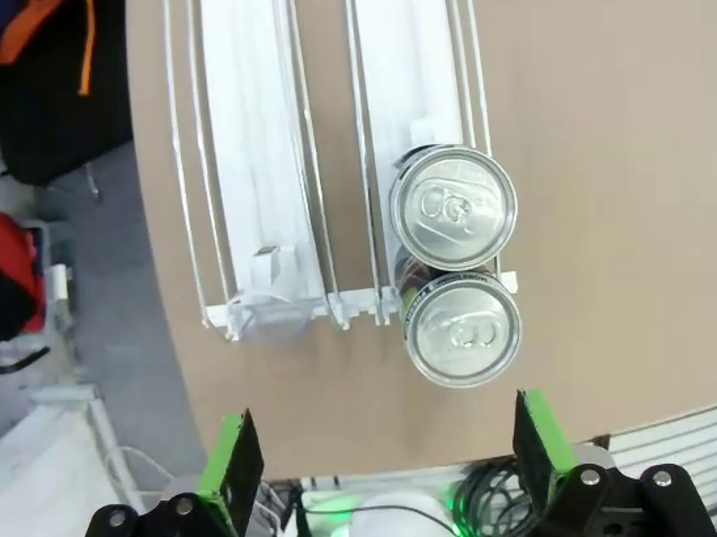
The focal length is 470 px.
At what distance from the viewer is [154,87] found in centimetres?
33.2

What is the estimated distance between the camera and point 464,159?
19.8 cm

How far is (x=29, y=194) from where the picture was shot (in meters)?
1.31

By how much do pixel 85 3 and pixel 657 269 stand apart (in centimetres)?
109.5

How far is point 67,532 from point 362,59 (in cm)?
165.0

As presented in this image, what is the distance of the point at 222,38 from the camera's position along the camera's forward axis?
31.9cm

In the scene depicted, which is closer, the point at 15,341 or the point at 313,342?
the point at 313,342

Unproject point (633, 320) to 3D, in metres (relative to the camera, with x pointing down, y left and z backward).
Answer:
(0.044, -0.237, -0.360)

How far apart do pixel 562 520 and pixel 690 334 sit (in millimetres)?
389

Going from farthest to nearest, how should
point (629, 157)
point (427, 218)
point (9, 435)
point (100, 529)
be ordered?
1. point (9, 435)
2. point (629, 157)
3. point (427, 218)
4. point (100, 529)

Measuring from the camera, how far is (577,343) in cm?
36.7

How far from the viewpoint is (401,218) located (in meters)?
0.20

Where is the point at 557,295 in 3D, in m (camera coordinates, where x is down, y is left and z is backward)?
(0.021, -0.160, -0.358)

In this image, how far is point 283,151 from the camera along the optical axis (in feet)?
1.10

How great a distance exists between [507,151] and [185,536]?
32.5 cm

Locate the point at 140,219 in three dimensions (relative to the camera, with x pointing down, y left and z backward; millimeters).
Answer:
(-148, 645, -1303)

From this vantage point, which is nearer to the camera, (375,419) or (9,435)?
(375,419)

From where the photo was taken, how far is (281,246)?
0.35 metres

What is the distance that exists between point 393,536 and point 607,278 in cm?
38.5

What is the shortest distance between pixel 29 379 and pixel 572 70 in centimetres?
187.8

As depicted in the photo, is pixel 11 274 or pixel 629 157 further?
pixel 11 274

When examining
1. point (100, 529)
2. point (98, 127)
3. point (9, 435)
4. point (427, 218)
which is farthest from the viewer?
point (9, 435)

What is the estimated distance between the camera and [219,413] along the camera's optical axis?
393mm
